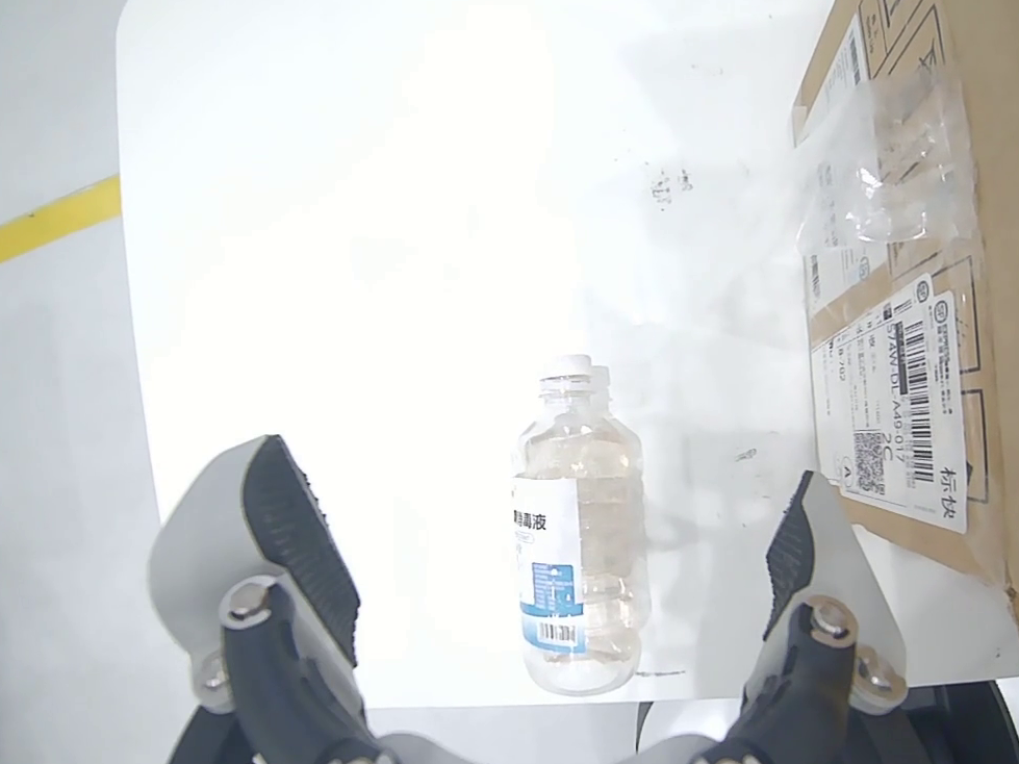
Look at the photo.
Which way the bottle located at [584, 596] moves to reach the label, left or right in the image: right.
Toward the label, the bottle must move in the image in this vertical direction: up.
